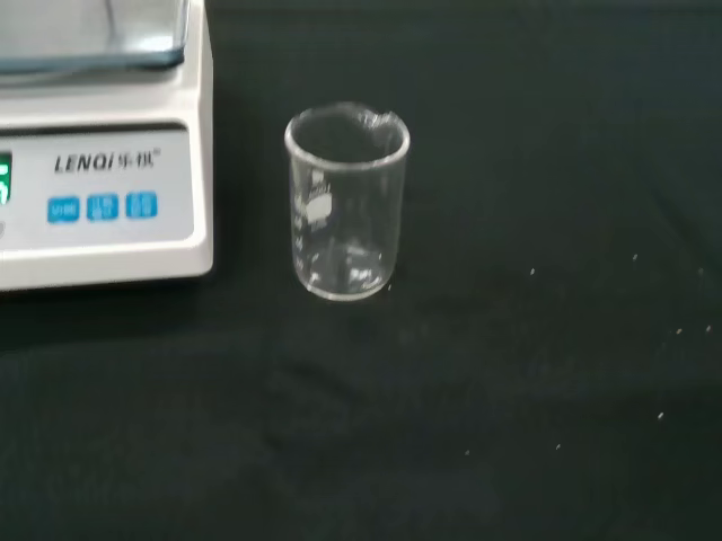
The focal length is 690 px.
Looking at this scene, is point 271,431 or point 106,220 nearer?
point 271,431

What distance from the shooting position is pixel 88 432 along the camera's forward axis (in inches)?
10.41

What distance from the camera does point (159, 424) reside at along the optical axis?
269 mm

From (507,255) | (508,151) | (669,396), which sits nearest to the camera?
(669,396)

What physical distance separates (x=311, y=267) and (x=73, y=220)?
4.10 inches

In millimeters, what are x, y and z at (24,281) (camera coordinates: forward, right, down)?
(294, -143, 4)

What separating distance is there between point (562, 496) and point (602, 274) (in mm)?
132

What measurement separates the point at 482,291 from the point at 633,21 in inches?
14.86

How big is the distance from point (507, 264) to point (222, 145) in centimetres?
18.6

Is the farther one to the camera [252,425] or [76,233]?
[76,233]

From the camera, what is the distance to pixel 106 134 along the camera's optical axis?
317 mm

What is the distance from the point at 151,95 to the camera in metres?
0.333

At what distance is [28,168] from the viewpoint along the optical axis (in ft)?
1.003

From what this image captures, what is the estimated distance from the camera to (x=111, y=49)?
337 mm

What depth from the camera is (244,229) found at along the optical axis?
360 millimetres

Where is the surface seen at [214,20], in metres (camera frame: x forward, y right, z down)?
(0.552, -0.119, -0.200)

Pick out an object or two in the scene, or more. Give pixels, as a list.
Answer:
- beaker (344, 203)

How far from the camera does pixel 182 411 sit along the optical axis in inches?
10.76
